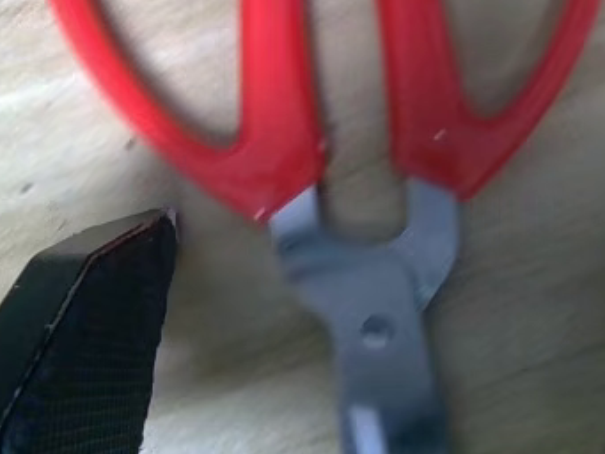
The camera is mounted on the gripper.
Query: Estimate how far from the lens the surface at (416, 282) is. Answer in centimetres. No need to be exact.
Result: 10 cm
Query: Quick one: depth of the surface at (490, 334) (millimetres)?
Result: 105 mm
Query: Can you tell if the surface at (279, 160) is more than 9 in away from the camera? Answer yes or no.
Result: No
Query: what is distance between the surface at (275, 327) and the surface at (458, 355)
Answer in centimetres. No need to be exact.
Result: 3 cm
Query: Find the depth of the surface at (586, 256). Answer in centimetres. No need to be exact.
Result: 10 cm
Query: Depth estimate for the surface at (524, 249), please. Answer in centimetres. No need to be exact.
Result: 11 cm
